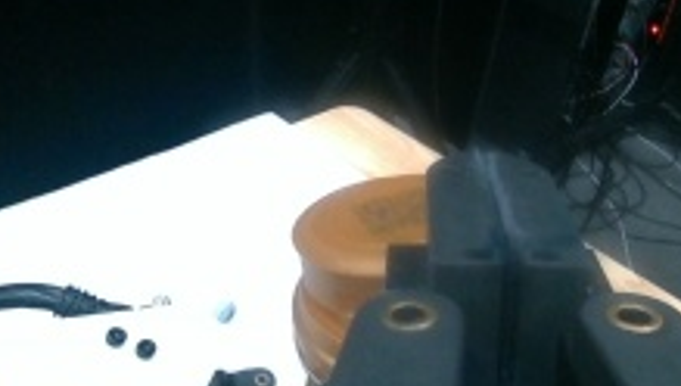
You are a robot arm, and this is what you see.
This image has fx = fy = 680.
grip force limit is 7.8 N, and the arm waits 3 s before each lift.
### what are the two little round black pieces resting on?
the bright white surface

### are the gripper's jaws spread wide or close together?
they're close together.

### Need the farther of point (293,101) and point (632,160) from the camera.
Point (632,160).

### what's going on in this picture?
a dark gripper is up close to a round brown wooden-looking object at a table with a bright white surface, with a few small black parts and a cable end lying nearby.

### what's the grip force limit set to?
7.8 N

